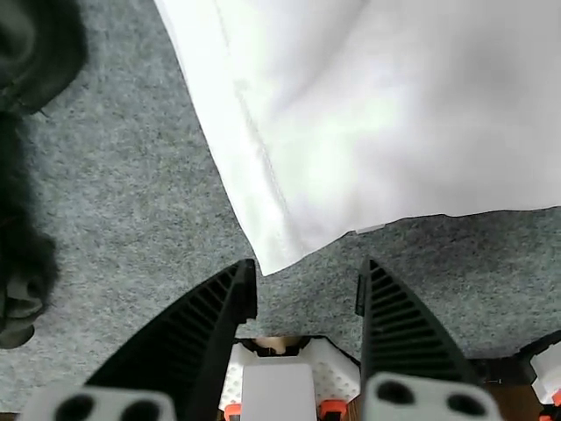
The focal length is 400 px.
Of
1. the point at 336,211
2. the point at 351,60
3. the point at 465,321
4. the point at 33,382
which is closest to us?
the point at 351,60

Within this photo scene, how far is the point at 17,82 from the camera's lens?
13.1 cm

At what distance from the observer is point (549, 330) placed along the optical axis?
0.259 meters

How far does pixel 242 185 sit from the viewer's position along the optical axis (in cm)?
18.0

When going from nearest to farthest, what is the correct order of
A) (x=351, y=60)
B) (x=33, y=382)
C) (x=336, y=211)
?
(x=351, y=60), (x=336, y=211), (x=33, y=382)

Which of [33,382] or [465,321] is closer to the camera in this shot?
[465,321]

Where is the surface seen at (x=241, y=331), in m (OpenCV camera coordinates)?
(-0.019, 0.081, 0.255)

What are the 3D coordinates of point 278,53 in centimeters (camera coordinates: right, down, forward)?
(0.2, -5.5, 14.5)

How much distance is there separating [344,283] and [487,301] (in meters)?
0.089

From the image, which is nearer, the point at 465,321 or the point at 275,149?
the point at 275,149

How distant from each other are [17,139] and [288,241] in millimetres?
127

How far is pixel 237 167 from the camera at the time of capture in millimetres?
174

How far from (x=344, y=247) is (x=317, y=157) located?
60 mm

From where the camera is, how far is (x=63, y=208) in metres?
0.192

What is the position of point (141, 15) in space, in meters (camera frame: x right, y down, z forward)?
(-0.044, -0.064, 0.136)

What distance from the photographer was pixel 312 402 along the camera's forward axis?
22.0cm

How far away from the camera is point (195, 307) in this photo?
0.348ft

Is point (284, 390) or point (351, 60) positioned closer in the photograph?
point (351, 60)

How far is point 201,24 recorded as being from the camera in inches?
5.42

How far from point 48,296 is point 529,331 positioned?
0.303 m

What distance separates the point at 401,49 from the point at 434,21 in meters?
0.013

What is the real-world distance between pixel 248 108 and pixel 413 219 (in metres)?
0.100

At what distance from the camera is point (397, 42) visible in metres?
0.143
